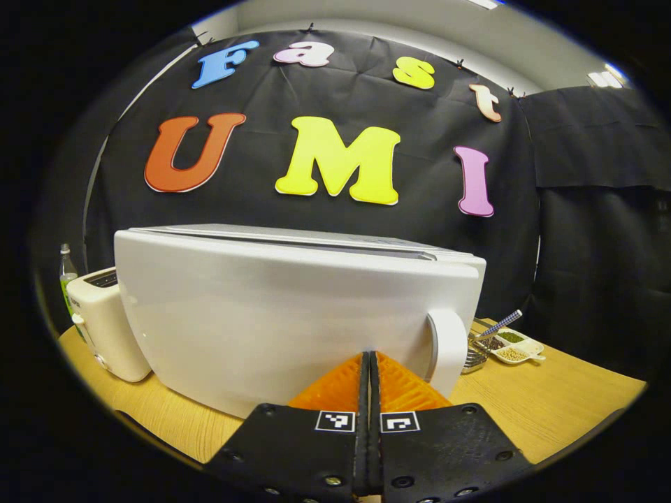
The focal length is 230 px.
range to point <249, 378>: 13.9 centimetres
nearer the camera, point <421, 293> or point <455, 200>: point <421, 293>
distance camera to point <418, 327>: 14.2 centimetres
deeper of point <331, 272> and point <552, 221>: point <552, 221>
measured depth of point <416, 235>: 61.3 centimetres
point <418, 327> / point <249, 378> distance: 13.8 centimetres
